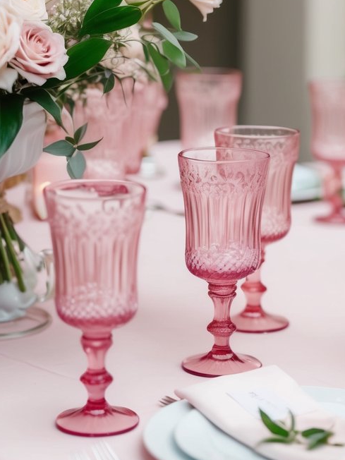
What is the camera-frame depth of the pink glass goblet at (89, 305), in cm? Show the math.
Edge pixels: (95, 179), (95, 437)
True span parallel to the image plane ≈ 22.7 cm
Span in the image = 437 - 179 = 258 px
Focal length ≈ 1120 px
Depth = focal length × true span / span in the image = 1120 × 22.7 / 258 = 98.5 cm
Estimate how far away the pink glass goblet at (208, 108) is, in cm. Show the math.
Edge pixels: (208, 67), (208, 146)
True span parallel to the image plane ≈ 14.0 cm
Span in the image = 146 - 67 = 79 px
Depth = focal length × true span / span in the image = 1120 × 14.0 / 79 = 198.5 cm
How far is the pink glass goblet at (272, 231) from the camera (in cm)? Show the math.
Edge pixels: (256, 125), (256, 334)
True span parallel to the image plane ≈ 25.7 cm
Span in the image = 334 - 125 = 209 px
Depth = focal length × true span / span in the image = 1120 × 25.7 / 209 = 137.7 cm
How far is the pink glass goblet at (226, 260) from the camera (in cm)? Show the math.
Edge pixels: (222, 148), (222, 375)
True span parallel to the image plane ≈ 23.5 cm
Span in the image = 375 - 148 = 227 px
Depth = focal length × true span / span in the image = 1120 × 23.5 / 227 = 115.9 cm
